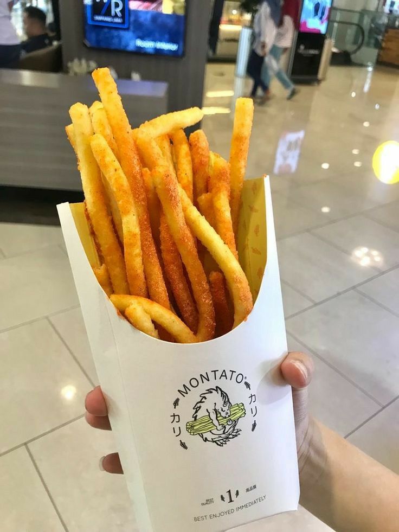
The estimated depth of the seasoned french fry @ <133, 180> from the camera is 32.8 centimetres.
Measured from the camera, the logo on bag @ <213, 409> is 33.5 centimetres away.
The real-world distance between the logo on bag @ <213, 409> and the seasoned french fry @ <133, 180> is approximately 12.6 centimetres.
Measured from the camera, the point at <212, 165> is 35.3 centimetres away.
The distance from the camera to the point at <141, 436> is 33.7 centimetres.
